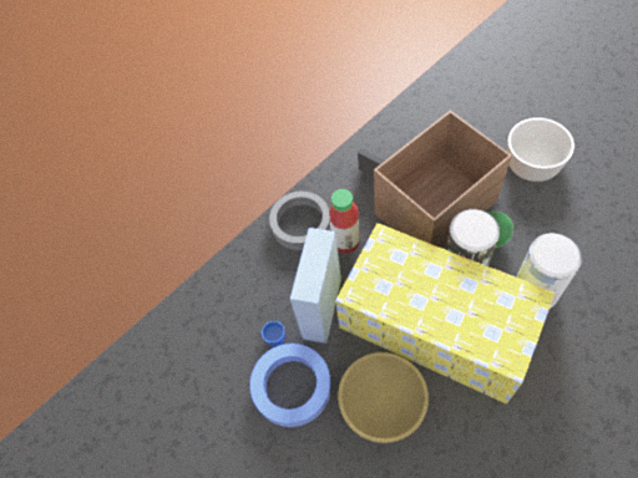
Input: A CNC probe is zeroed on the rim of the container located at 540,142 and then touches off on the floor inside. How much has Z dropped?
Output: 4.3 cm
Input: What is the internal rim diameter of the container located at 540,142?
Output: 9.7 cm
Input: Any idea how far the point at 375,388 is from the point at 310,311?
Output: 15.9 cm
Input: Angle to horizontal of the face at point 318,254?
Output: 0 degrees
